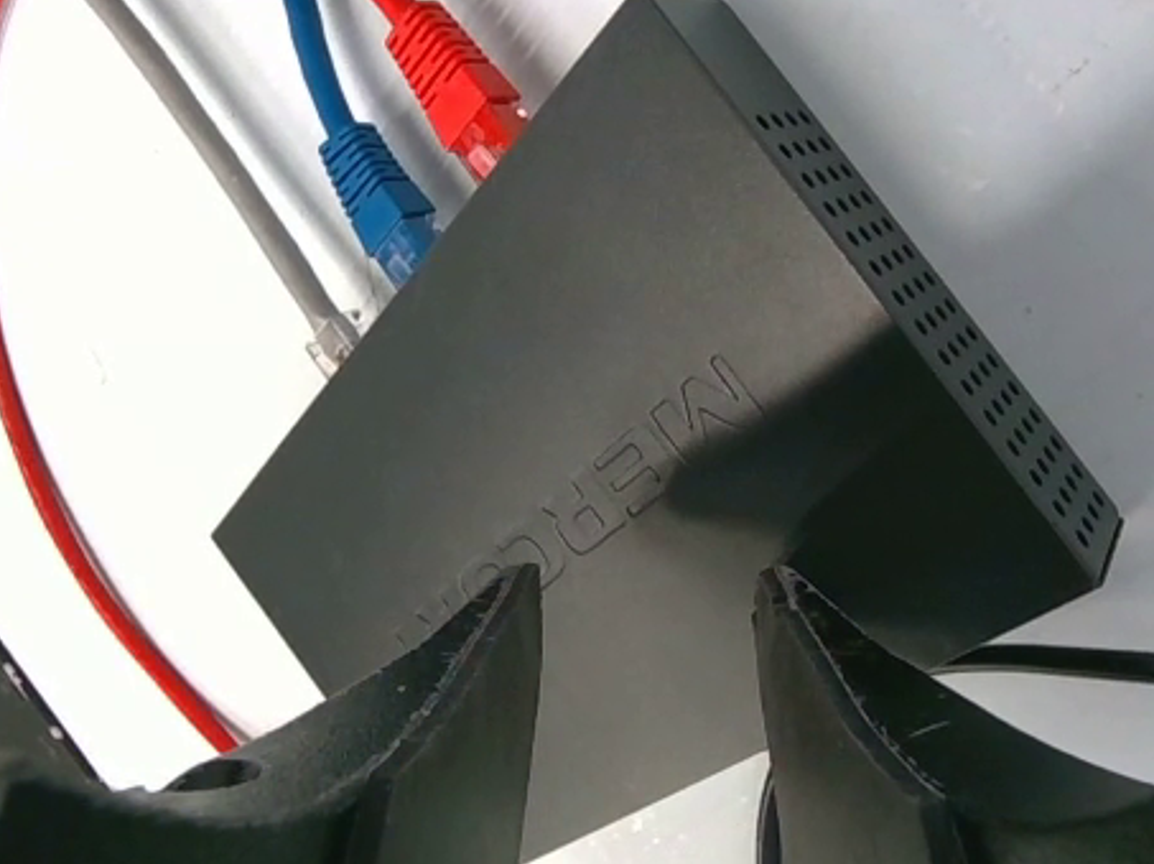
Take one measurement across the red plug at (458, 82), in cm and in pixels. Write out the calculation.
Actual size ≈ 1.3 cm
Edges: (426, 111), (485, 59)
Apparent size = √((485 - 426)² + (111 - 59)²) = 79 px
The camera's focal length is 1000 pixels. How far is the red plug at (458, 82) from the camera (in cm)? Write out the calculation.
Depth = focal length × actual size / apparent size = 1000 × 1.3 / 79 = 16.5 cm
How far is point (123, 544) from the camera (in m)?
0.294
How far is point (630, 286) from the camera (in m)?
0.146
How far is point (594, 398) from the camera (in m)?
0.157
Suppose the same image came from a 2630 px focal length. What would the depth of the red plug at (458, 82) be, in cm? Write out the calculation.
Depth = focal length × actual size / apparent size = 2630 × 1.3 / 79 = 43.3 cm
